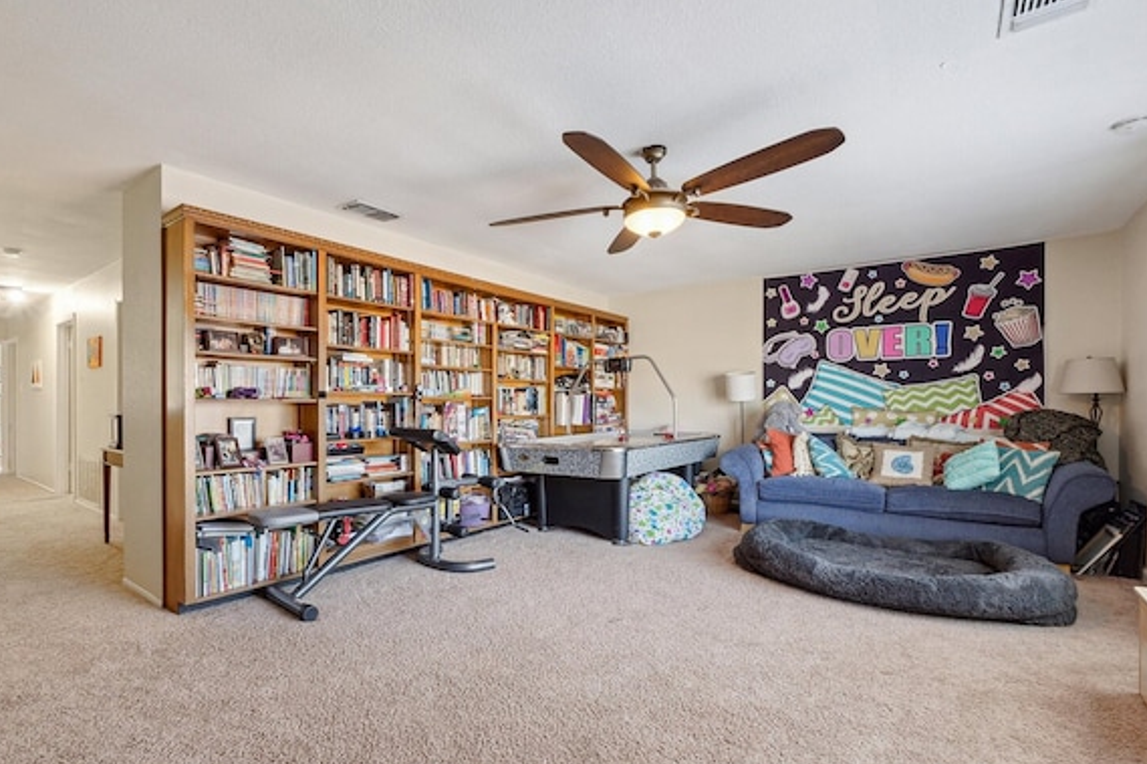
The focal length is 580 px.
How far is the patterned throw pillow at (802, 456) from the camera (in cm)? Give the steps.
Edges: (801, 431), (805, 476)
True span: about 35.8 cm
Span in the image = sqrt((805 - 801)^2 + (476 - 431)^2) = 45 px
Depth = focal length * true span / span in the image = 580 * 35.8 / 45 = 461.4 cm
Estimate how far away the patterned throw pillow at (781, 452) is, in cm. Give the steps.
Edges: (776, 428), (777, 476)
True span: about 38.7 cm
Span in the image = sqrt((777 - 776)^2 + (476 - 428)^2) = 48 px
Depth = focal length * true span / span in the image = 580 * 38.7 / 48 = 467.6 cm
